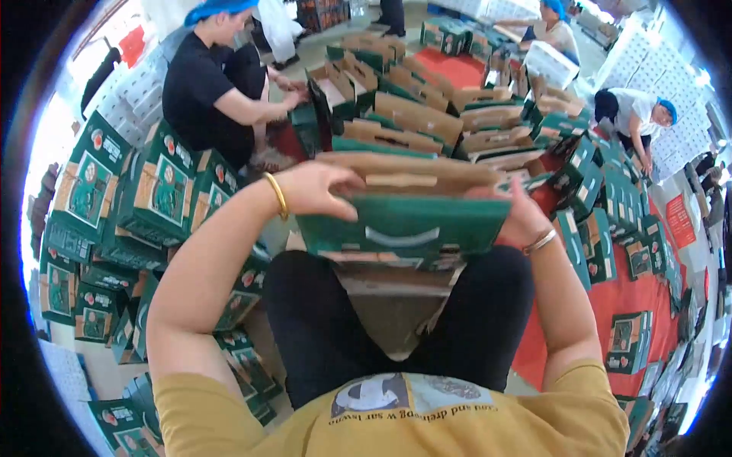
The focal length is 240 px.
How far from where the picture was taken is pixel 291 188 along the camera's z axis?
269 mm

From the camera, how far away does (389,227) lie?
0.352 meters

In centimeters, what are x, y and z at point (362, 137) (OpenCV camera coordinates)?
(-6.7, -29.9, 69.7)

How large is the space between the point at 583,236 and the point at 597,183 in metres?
0.275

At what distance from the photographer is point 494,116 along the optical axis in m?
0.726

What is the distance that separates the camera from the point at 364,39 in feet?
2.770

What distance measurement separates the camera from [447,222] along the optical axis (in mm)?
349

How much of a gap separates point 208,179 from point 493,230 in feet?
2.592

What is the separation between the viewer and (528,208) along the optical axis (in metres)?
0.302

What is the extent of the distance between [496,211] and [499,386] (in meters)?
0.368

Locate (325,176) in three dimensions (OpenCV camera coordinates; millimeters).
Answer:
(-73, -71, 285)

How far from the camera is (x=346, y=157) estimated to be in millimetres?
316

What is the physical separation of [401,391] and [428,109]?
843 millimetres

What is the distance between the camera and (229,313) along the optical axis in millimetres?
534

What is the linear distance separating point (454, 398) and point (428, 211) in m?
0.255

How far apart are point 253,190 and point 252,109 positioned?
0.550m

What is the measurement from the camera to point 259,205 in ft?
0.803

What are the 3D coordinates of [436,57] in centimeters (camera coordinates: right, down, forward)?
(38.4, -129.1, 134.6)
